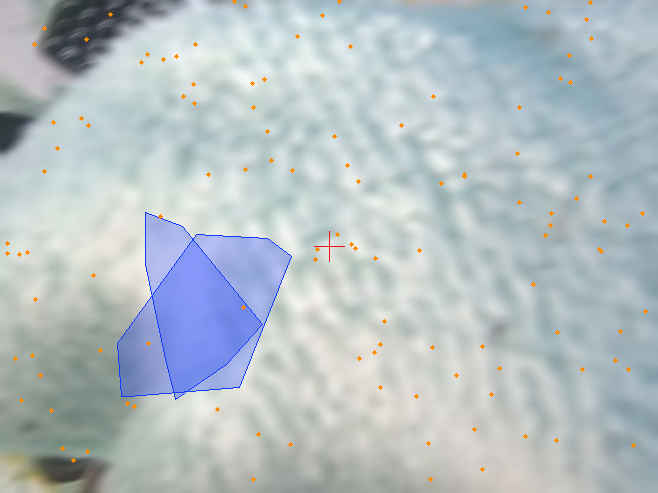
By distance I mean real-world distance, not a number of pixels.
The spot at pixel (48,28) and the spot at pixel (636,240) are 51.4cm apart.
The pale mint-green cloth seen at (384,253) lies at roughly 5.0cm from the camera.
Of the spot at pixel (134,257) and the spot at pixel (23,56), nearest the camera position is the spot at pixel (134,257).
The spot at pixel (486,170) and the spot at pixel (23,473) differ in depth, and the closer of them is the spot at pixel (486,170).
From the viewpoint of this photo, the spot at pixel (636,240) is 5.1cm away.
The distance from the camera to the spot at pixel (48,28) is 45.4cm.
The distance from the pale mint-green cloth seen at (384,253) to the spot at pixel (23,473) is 44.4cm.
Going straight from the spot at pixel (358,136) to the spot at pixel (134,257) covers 2.5cm.
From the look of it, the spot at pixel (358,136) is 5.0cm from the camera.
